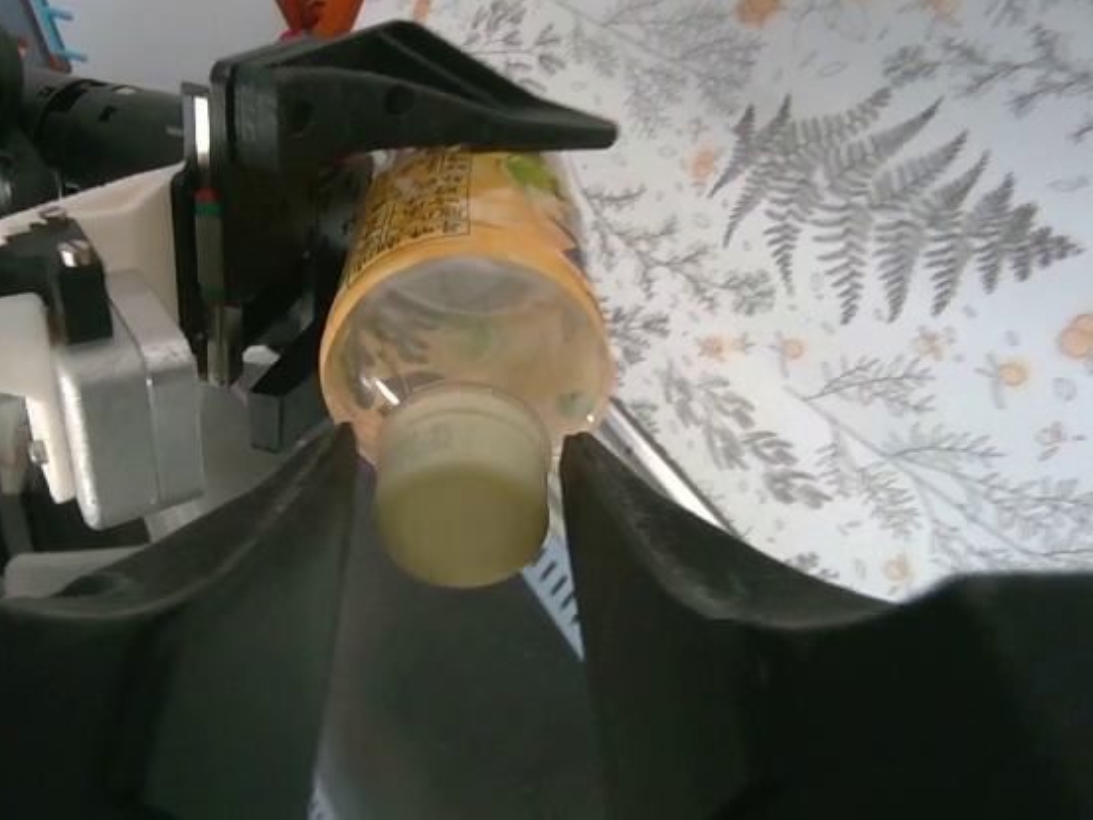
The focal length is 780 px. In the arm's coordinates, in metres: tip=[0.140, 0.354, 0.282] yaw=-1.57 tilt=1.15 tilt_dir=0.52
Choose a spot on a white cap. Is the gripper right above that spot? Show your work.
White cap: pixel (463, 449)
Where the gripper would land: (455, 442)
Gap right in the picture ≈ 0.020 m
Gap up in the picture ≈ 0.001 m
Picture right, in the arm's axes = (cos(yaw), sin(yaw)) = (cos(-1.57), sin(-1.57)) = (0.001, -1.000)
Picture up, in the arm's axes = (-sin(yaw), cos(yaw)) = (1.000, 0.001)
Move = gap right × picture right + gap up × picture up = 0.020 × (0.001, -1.000) + 0.001 × (1.000, 0.001) = (0.001, -0.020) m
Goal = tip + move = (0.140, 0.354) + (0.001, -0.020) = (0.141, 0.334) m
Length of the move = √(0.001² + (-0.020)²) = 0.02002 m
Lined up (within 0.02 m)? 0.02002 ≥ 0.02, so no
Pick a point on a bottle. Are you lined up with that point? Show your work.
Bottle: pixel (463, 346)
Where the gripper would land: (455, 442)
Gap right in the picture ≈ 0.001 m
Gap up in the picture ≈ 0.019 m
Picture right, in the arm's axes = (cos(yaw), sin(yaw)) = (cos(-1.57), sin(-1.57)) = (0.001, -1.000)
Picture up, in the arm's axes = (-sin(yaw), cos(yaw)) = (1.000, 0.001)
Move = gap right × picture right + gap up × picture up = 0.001 × (0.001, -1.000) + 0.019 × (1.000, 0.001) = (0.019, -0.001) m
Goal = tip + move = (0.140, 0.354) + (0.019, -0.001) = (0.159, 0.353) m
Length of the move = √(0.019² + (-0.001)²) = 0.019 m
Lined up (within 0.02 m)? 0.019 < 0.02, so yes
